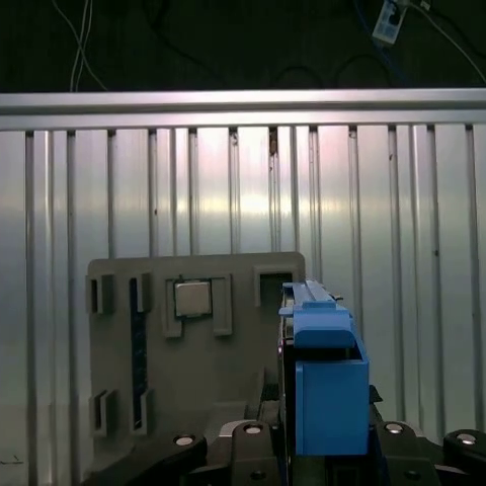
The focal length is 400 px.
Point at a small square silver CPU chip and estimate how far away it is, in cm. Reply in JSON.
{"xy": [192, 294], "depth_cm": 37.7}
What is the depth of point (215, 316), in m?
0.379
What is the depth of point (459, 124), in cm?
40.9
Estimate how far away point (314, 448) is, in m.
0.111
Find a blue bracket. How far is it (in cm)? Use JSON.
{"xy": [331, 389], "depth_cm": 11.2}
